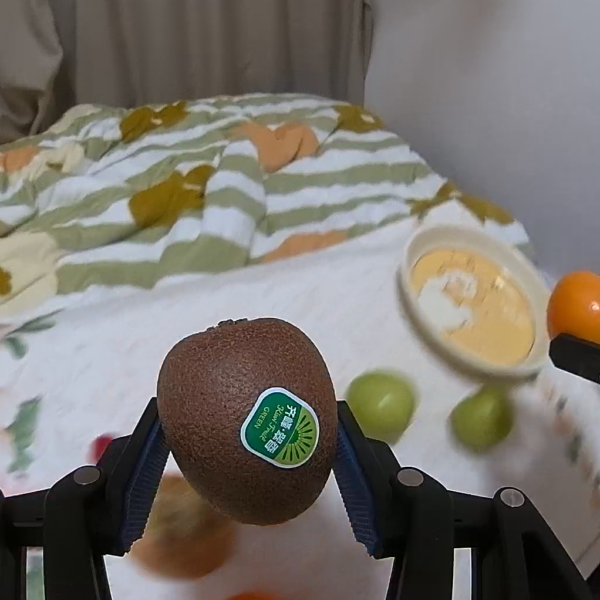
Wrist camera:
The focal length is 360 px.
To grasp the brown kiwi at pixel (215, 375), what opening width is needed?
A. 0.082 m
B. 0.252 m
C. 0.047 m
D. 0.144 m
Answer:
C.
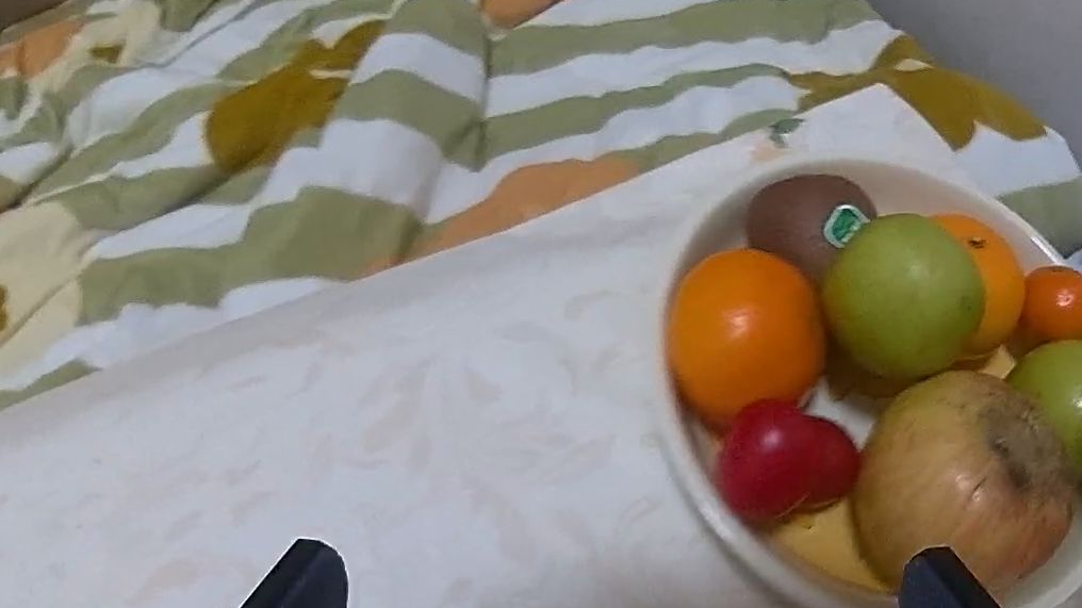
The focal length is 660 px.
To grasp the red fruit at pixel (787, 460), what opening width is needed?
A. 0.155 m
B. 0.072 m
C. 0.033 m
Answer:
C.
